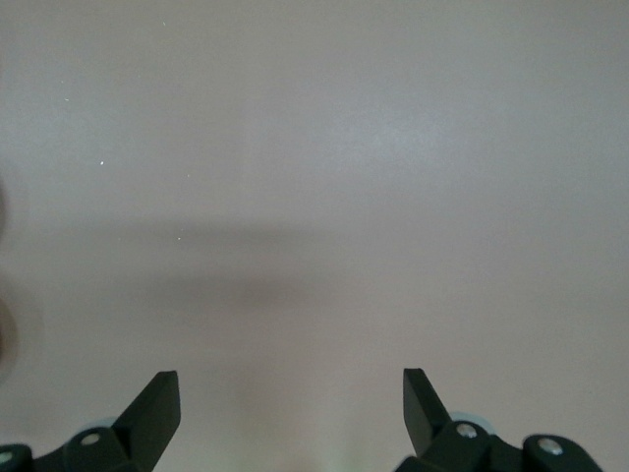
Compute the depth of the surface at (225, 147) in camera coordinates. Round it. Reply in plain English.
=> I'd estimate 22 in.
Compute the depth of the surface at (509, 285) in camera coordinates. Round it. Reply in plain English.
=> I'd estimate 23 in.
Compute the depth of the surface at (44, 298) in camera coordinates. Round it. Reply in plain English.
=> I'd estimate 24 in.
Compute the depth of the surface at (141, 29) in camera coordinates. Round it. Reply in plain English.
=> I'd estimate 21 in.
